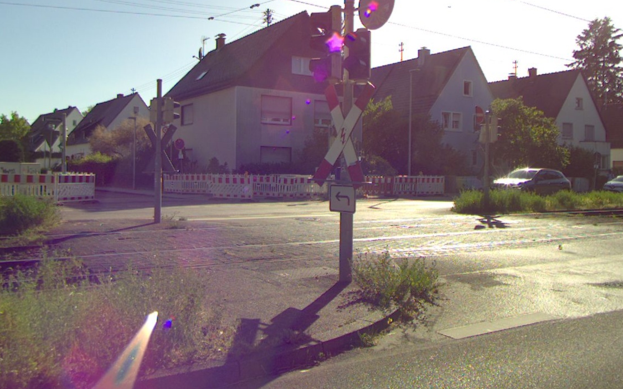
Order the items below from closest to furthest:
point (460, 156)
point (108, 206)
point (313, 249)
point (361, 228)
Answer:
point (313, 249) → point (361, 228) → point (108, 206) → point (460, 156)

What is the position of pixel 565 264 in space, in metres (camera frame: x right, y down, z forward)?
(3.73, 0.98, 8.53)

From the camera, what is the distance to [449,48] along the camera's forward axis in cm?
4519

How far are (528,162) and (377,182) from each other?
17.0m

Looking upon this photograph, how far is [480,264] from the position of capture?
318 inches

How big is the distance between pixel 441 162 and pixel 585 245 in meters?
26.6

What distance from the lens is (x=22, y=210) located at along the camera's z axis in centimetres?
1115

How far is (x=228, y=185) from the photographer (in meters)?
27.2

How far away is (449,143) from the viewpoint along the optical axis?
44579 millimetres

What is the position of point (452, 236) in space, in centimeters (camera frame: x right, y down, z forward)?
(267, 75, 1080)

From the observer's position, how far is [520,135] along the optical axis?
41887 millimetres

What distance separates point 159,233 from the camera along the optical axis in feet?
33.1

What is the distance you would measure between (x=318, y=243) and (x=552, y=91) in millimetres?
50818

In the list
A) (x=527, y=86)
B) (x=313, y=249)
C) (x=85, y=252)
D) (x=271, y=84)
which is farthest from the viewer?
(x=527, y=86)

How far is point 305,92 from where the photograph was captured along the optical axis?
118ft

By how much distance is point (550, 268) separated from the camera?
26.6 ft

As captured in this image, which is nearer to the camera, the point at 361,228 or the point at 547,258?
the point at 547,258

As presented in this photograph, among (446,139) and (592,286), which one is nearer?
(592,286)

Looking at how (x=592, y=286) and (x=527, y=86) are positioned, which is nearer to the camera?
(x=592, y=286)

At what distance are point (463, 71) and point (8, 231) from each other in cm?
4042

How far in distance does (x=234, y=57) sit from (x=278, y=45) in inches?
152

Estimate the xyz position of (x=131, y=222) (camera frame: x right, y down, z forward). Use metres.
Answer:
(-4.01, 0.59, 11.89)

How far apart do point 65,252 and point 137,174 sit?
28492mm
